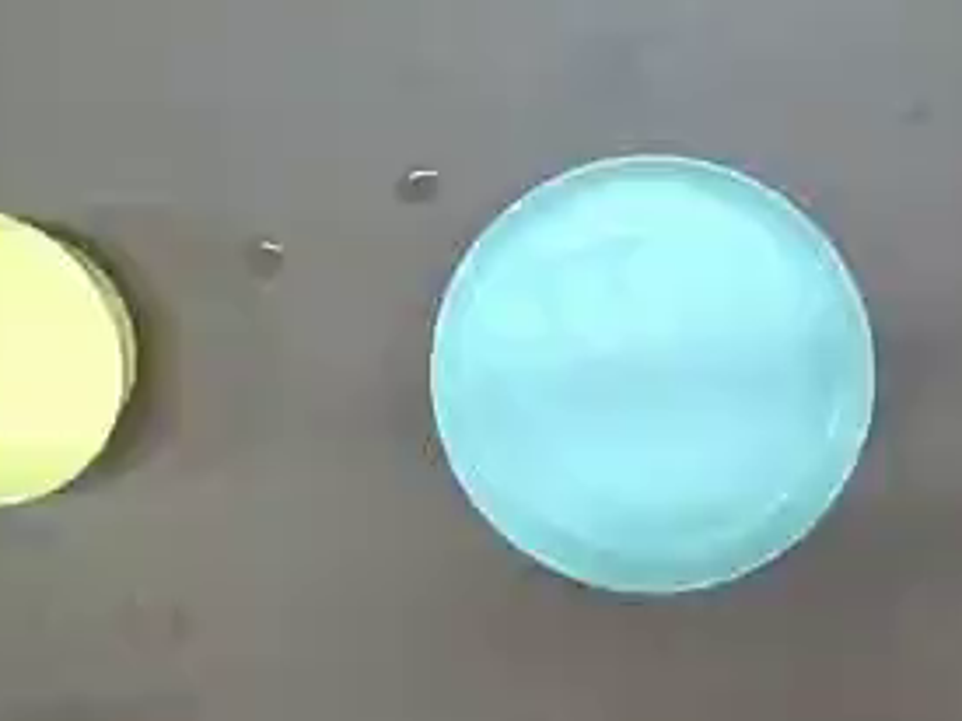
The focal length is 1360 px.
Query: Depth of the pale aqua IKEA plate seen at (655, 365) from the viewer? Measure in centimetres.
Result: 57.9
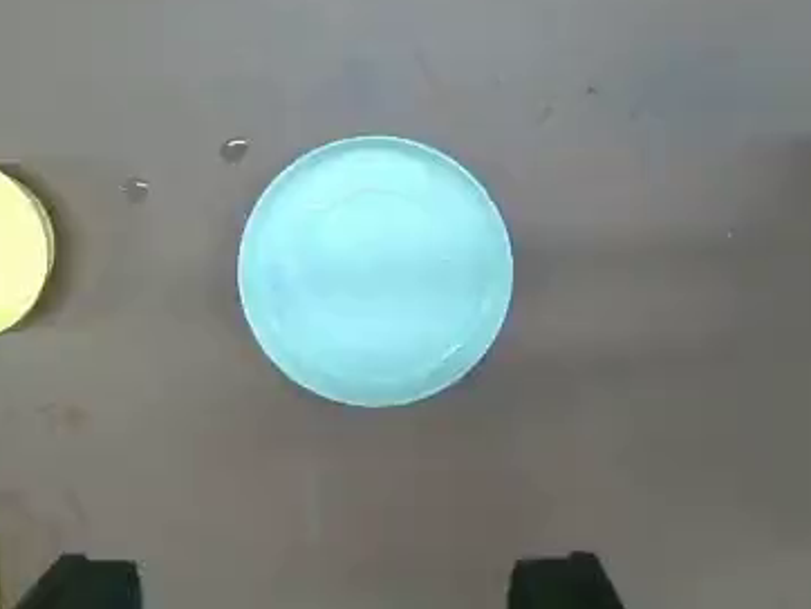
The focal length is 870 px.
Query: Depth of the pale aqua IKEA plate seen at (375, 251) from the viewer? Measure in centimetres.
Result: 59.7
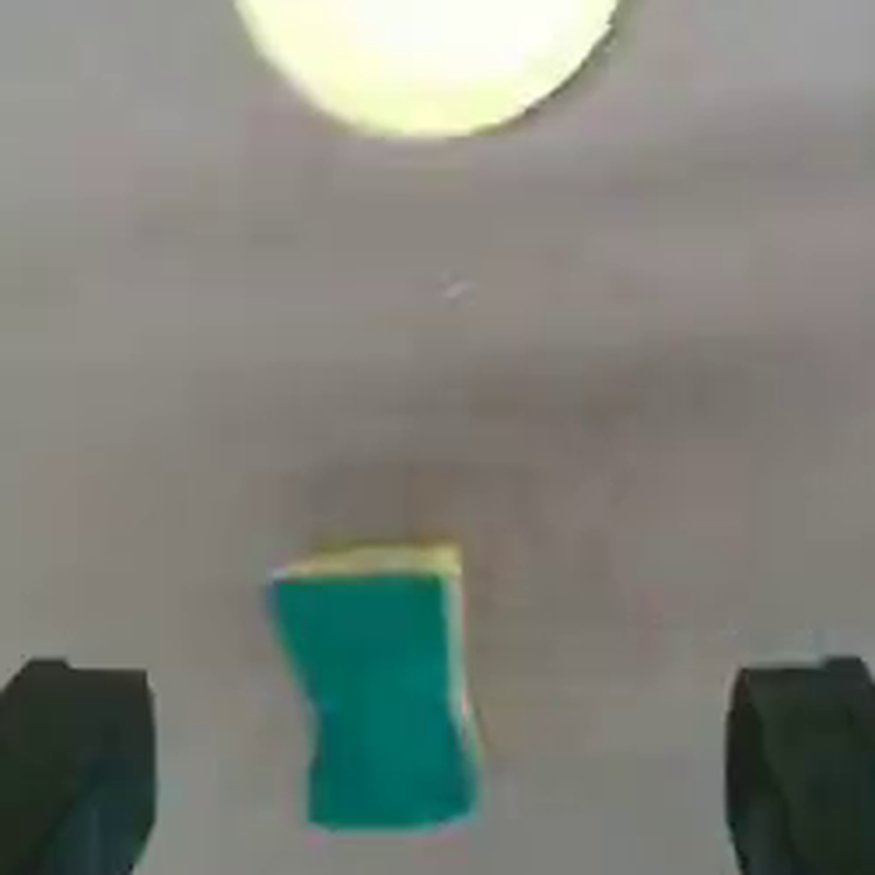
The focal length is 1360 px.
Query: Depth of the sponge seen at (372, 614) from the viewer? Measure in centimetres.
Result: 48.4
